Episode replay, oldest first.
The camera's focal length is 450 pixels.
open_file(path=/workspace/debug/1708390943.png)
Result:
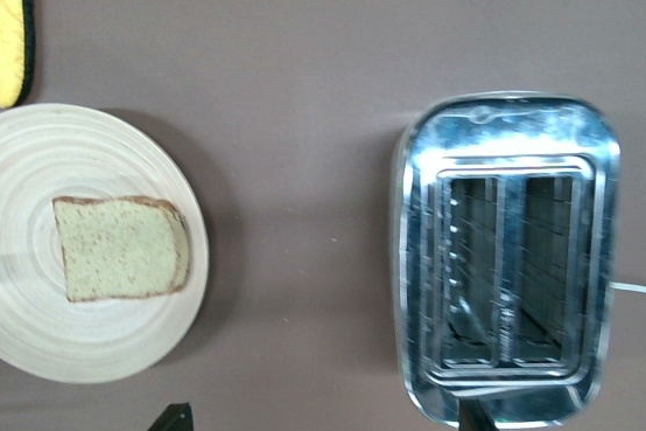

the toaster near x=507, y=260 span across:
157 mm
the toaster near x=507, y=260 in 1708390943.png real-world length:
246 mm
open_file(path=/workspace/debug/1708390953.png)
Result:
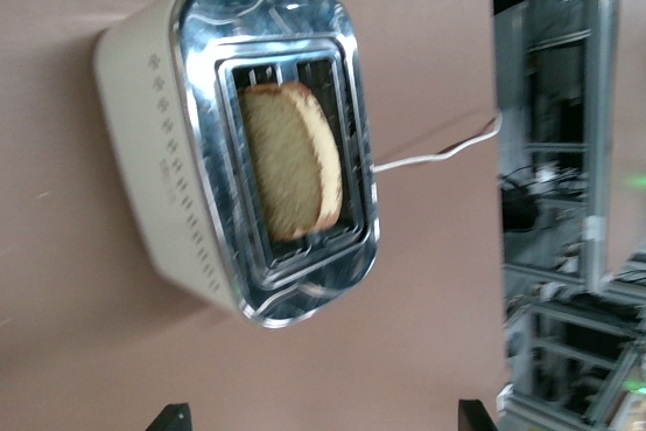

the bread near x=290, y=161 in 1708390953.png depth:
299 mm
